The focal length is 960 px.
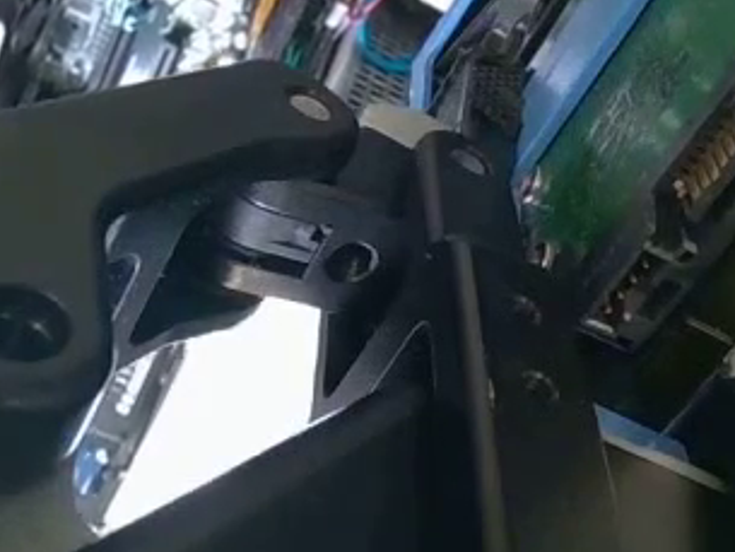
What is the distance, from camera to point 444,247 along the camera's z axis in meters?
0.10

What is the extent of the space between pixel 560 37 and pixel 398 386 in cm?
7.5

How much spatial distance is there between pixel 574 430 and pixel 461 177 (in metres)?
0.04

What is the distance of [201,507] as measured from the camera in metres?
0.07

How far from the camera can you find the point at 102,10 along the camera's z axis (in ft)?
1.41

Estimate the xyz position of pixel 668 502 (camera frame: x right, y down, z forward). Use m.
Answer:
(0.028, 0.021, 0.088)

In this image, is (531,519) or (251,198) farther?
(251,198)

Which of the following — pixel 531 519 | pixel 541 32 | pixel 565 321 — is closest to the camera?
pixel 531 519

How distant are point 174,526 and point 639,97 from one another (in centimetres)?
7.4

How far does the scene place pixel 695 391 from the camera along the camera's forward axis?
10.9 centimetres

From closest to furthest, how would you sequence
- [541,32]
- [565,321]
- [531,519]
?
[531,519] → [565,321] → [541,32]

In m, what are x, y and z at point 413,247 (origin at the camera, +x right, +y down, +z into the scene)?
(0.005, -0.003, 0.106)

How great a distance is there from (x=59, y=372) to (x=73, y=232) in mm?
14

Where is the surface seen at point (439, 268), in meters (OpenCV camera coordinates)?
(0.007, -0.001, 0.094)

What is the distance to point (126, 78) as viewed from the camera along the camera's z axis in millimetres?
447

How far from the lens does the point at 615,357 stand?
0.11 metres

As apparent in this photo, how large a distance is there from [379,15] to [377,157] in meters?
0.23

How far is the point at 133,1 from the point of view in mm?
426

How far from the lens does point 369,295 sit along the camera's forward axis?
11.2 cm

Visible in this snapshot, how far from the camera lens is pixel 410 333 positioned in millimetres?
97

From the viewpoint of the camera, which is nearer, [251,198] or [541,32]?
[251,198]

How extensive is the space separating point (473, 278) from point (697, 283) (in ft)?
0.09
